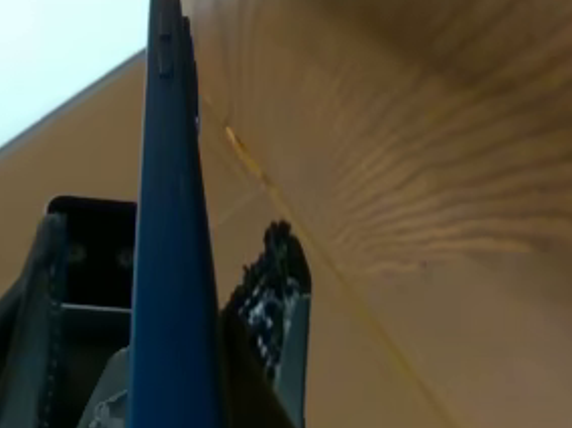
Query: What's the distance from my viewpoint to the phone located at (x=168, y=269) in centimetres?
Result: 8.5 centimeters
Query: Which is the more faraway one, the surface at (x=471, y=49) or the surface at (x=368, y=87)?
Result: The surface at (x=368, y=87)
Query: What is the distance between the camera and the surface at (x=11, y=269) in centimetres?
Result: 72.0 centimeters
Query: Of the surface at (x=243, y=190) and the surface at (x=502, y=174), which lies nearer to the camera?
Result: The surface at (x=502, y=174)
Query: What's the depth to the surface at (x=53, y=144) in centimetres?
Result: 74.2 centimeters
Query: How far is the surface at (x=152, y=328) from where the picture was taken in centimetres?
Result: 7.8 centimeters
Query: distance from the surface at (x=368, y=87) to the phone located at (x=168, y=269) in centimetres?
Result: 27.9 centimeters
